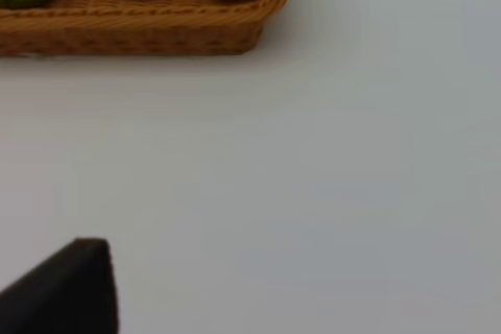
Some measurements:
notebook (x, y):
No notebook in this image.
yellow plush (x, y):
No yellow plush in this image.
